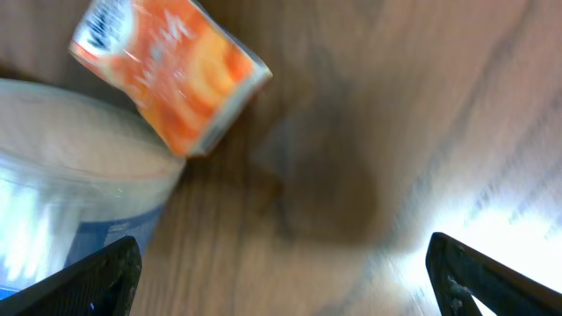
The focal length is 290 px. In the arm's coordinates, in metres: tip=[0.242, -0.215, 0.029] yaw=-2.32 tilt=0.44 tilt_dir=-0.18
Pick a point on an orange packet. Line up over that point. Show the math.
Orange packet: at (151, 44)
Spot straight below the gripper: (300, 224)
Gap right in the picture ~ -0.055 m
Gap up in the picture ~ 0.078 m
Picture right, in the arm's axes = (cos(yaw), sin(yaw)) = (cos(-2.32), sin(-2.32)) = (-0.681, -0.732)
Picture up, in the arm's axes = (-sin(yaw), cos(yaw)) = (0.732, -0.681)
Move = gap right * picture right + gap up * picture up = -0.055 * (-0.681, -0.732) + 0.078 * (0.732, -0.681) = (0.095, -0.013) m
Target = tip + move = (0.242, -0.215) + (0.095, -0.013) = (0.337, -0.228) m
Distance to move = sqrt(0.095**2 + (-0.013)**2) = 0.096 m
Lined up before moving (within 0.02 m)? 0.096 >= 0.02, so no
